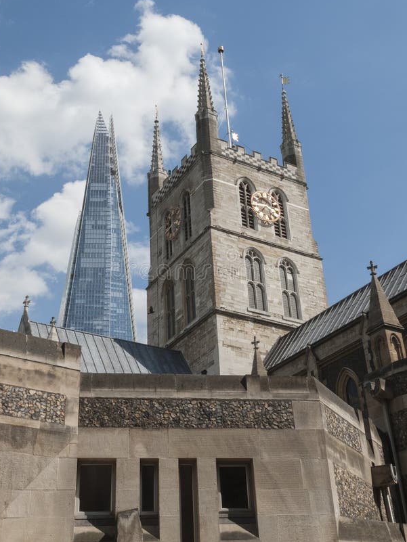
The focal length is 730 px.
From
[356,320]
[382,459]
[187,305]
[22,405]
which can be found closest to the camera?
[22,405]

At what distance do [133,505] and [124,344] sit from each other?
2518 centimetres

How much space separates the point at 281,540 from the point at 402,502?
6755mm

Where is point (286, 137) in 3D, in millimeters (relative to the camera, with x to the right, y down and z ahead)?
(6117, -9931, 53652)

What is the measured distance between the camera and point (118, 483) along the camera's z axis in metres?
14.8

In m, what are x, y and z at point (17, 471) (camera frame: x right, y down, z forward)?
(-3.60, 3.87, 14.02)

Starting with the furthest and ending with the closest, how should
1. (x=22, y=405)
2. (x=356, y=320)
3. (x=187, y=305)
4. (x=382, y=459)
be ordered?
1. (x=187, y=305)
2. (x=356, y=320)
3. (x=382, y=459)
4. (x=22, y=405)

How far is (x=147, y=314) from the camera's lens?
1944 inches

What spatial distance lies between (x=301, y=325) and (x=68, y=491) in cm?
2826

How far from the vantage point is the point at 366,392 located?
22288mm

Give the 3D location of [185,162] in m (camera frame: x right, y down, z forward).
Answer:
(-1.21, -7.45, 49.73)

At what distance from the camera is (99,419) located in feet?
50.1

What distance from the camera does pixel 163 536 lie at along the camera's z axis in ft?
47.6

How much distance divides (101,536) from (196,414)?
3200 millimetres

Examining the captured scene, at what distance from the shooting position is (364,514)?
1716 centimetres

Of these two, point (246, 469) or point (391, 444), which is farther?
point (391, 444)

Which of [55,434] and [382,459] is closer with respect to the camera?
[55,434]

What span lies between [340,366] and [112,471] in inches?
787

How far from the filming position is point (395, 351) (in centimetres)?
2588

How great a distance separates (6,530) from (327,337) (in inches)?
903

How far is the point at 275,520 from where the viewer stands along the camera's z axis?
49.5ft

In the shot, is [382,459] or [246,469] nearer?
[246,469]

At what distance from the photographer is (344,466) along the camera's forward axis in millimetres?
16889
